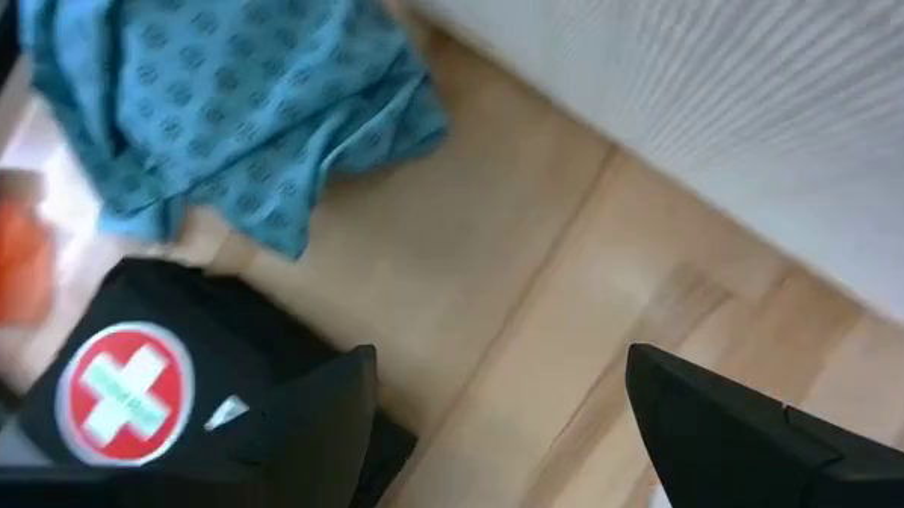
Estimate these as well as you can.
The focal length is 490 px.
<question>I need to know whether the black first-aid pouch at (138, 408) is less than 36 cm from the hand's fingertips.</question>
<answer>yes</answer>
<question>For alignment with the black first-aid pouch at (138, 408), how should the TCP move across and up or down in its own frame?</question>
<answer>left: 16.3 cm, then down: 8.3 cm</answer>
